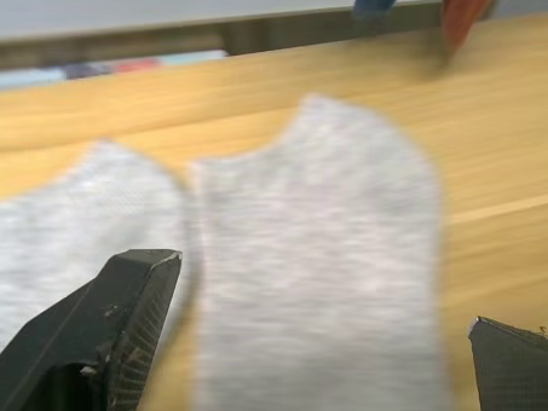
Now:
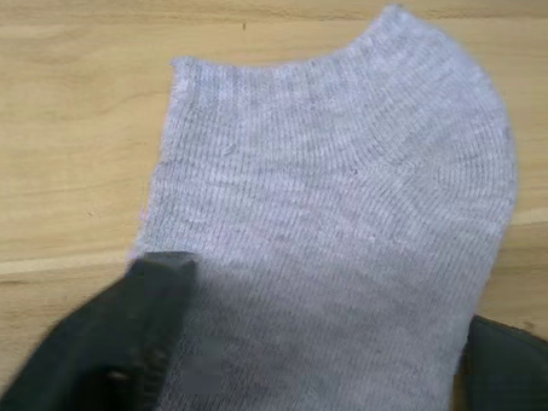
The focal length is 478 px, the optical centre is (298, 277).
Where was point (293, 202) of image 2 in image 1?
moved
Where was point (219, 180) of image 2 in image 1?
moved
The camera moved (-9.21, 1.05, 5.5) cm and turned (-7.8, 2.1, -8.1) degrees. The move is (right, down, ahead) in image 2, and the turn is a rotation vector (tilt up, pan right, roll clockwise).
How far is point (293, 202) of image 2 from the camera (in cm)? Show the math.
Match in image 1: it moved, so can't triangulate
Depth ≈ 10.6 cm
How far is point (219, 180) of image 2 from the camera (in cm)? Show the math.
Match in image 1: it moved, so can't triangulate
Depth ≈ 10.9 cm
